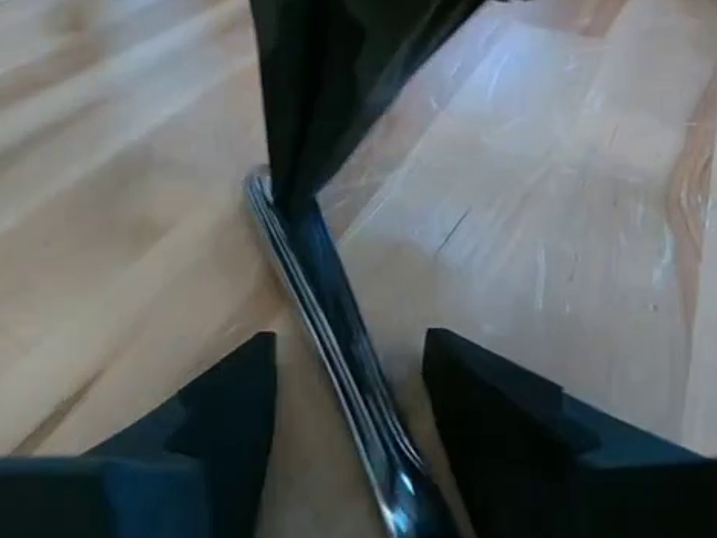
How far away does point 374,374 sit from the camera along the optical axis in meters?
0.106

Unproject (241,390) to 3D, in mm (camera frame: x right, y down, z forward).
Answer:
(-18, 19, 75)

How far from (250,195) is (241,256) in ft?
0.070

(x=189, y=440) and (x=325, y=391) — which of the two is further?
(x=325, y=391)

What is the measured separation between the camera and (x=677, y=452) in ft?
0.205

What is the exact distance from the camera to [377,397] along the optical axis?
0.335 ft

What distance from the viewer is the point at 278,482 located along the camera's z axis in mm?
88

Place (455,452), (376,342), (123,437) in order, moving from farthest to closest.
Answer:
(376,342) → (455,452) → (123,437)

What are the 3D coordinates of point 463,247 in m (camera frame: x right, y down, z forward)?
(0.027, -0.006, 0.134)

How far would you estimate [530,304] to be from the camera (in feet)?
0.409

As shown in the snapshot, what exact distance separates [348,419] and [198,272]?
4.9 cm

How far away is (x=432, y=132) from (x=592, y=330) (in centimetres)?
7.7

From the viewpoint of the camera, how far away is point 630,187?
0.156 metres

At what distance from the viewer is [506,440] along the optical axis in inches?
2.92

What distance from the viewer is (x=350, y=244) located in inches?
5.07

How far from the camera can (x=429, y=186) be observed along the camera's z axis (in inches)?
5.76

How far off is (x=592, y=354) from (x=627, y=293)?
2.3cm

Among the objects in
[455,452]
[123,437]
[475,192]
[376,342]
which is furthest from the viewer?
[475,192]

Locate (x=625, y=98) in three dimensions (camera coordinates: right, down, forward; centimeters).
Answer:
(9.6, -6.2, 18.9)

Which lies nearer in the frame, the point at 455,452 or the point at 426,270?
the point at 455,452

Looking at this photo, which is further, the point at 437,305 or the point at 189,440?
the point at 437,305

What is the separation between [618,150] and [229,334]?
138 mm
